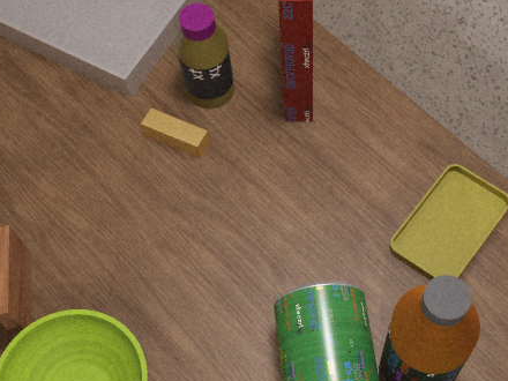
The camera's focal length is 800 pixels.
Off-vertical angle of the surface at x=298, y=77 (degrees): 0 degrees
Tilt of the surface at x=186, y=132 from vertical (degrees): 90 degrees
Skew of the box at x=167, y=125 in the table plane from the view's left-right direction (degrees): 27 degrees
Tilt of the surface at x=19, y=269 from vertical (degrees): 0 degrees
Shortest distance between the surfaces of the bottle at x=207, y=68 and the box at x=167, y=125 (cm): 3 cm
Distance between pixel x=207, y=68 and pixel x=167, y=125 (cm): 6 cm
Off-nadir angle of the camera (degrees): 29 degrees
